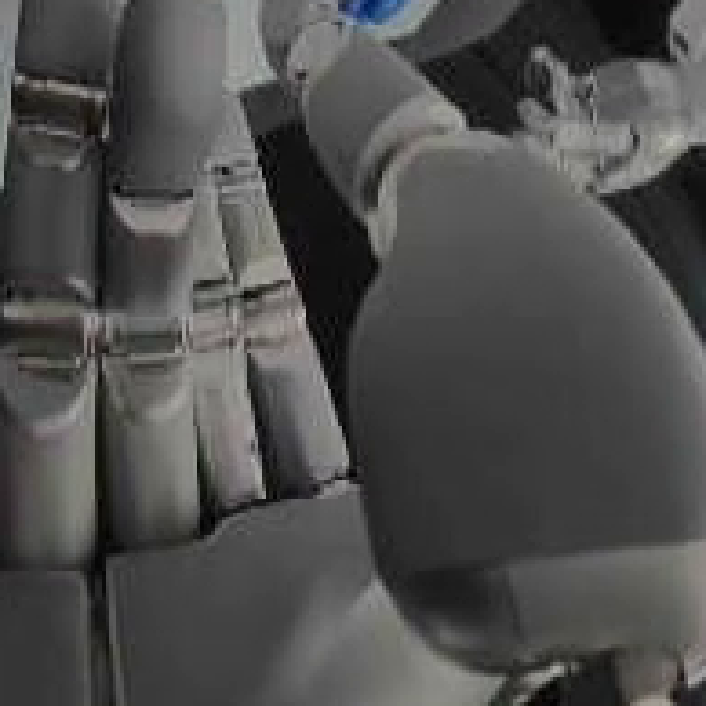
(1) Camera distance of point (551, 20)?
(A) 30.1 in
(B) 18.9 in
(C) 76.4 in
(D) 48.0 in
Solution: (C)
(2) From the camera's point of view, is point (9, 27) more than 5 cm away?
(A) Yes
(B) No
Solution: (A)
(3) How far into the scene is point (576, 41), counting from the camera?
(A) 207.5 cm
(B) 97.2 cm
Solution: (A)
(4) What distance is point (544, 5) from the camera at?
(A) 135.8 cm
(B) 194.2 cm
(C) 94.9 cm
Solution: (B)
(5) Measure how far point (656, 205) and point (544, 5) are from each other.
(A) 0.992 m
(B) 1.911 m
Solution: (A)
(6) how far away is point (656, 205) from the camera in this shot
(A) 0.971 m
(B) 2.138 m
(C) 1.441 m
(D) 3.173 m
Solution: (B)
